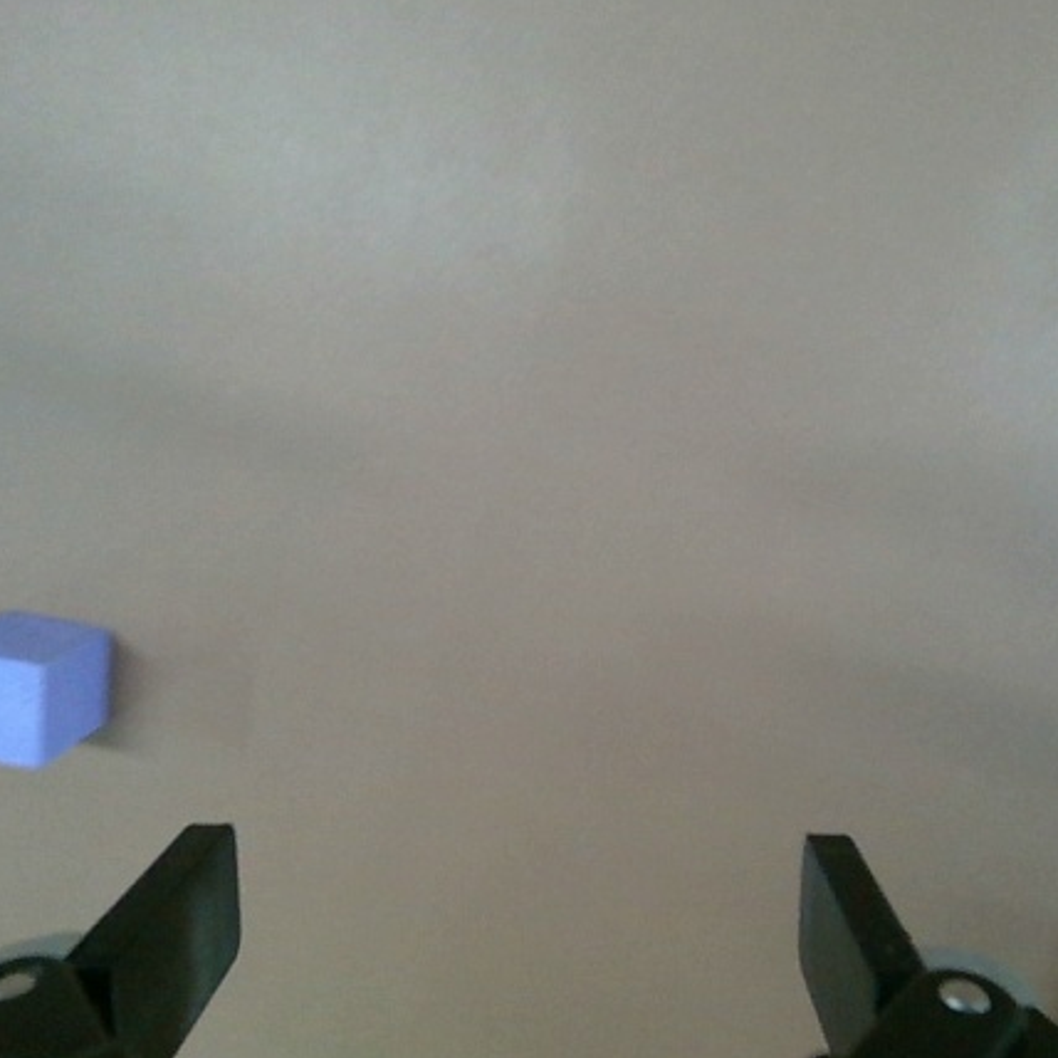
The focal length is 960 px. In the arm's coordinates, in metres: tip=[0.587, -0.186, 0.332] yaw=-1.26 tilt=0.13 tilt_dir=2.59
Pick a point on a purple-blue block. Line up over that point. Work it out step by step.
Purple-blue block: at (21, 688)
Where the gripper would land: (627, 526)
Error right in the picture ≈ -0.304 m
Error up in the picture ≈ -0.071 m
Picture right, in the arm's axes = (cos(yaw), sin(yaw)) = (cos(-1.26), sin(-1.26)) = (0.306, -0.952)
Picture up, in the arm's axes = (-sin(yaw), cos(yaw)) = (0.952, 0.306)
Move = error right · picture right + error up · picture up = -0.304 · (0.306, -0.952) + (-0.071) · (0.952, 0.306) = (-0.161, 0.268) m
Target = tip + move = (0.587, -0.186) + (-0.161, 0.268) = (0.426, 0.082) m
Distance to move = √((-0.161)² + 0.268²) = 0.313 m
Lined up to begin with (within 0.02 m)? 0.313 ≥ 0.02, so no
